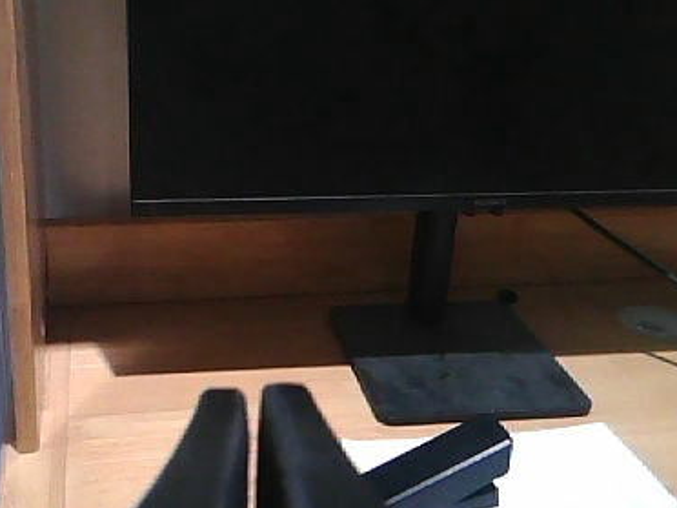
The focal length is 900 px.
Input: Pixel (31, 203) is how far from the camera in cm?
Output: 61.5
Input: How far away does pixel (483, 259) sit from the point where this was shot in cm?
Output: 91.5
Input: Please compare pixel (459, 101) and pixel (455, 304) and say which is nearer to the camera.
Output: pixel (459, 101)
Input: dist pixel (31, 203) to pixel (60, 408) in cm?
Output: 16.1
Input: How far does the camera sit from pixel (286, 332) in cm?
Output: 80.7
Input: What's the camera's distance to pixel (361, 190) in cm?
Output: 65.9
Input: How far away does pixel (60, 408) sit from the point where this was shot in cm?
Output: 66.7
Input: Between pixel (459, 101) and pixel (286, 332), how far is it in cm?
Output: 27.2
